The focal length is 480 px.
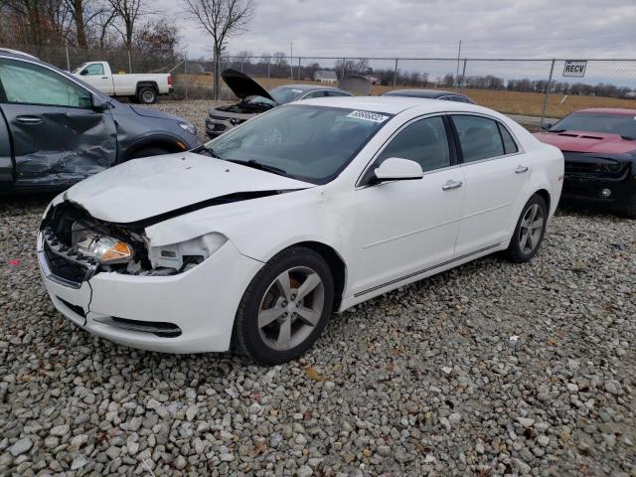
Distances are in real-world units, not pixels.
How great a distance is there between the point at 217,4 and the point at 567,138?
2442 centimetres

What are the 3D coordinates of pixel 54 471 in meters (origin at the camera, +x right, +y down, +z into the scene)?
(-1.17, 1.04, 2.14)

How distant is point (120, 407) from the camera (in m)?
2.55

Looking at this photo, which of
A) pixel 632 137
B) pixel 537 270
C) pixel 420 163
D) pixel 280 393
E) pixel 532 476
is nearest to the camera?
pixel 532 476

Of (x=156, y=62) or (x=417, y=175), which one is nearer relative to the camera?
(x=417, y=175)

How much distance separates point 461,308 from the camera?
393 centimetres

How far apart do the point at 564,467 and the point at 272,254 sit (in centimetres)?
184

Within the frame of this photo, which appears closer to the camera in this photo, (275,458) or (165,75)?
(275,458)

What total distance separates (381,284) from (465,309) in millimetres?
922

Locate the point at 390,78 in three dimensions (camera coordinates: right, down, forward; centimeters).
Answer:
(300, -669, 2006)

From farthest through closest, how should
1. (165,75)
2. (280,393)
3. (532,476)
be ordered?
1. (165,75)
2. (280,393)
3. (532,476)

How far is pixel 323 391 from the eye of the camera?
2820 millimetres

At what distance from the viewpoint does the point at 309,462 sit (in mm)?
2330

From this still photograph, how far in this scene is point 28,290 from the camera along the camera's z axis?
3637mm

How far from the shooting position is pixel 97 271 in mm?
2578

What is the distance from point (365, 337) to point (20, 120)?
14.1 ft

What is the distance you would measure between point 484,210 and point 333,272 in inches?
67.4

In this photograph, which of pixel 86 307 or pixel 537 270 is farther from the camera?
pixel 537 270

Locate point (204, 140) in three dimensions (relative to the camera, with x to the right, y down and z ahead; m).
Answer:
(-2.78, -2.39, 11.76)

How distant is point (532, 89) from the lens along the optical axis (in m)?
16.4

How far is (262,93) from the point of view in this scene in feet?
25.0

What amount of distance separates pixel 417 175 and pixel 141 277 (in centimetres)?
182

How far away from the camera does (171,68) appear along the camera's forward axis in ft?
82.4
